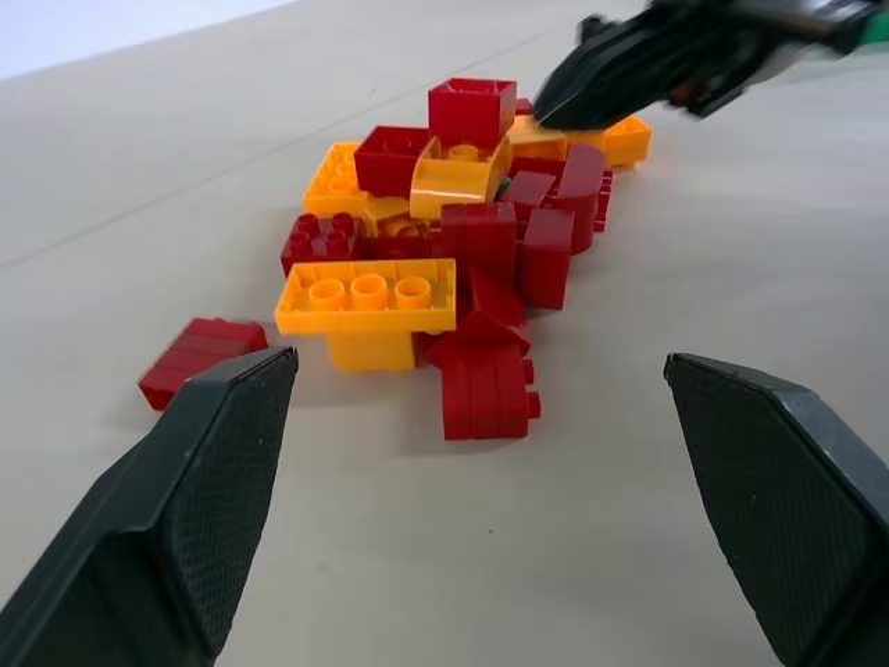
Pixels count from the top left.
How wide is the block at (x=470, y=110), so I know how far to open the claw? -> 36mm
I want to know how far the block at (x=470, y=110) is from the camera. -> 217mm
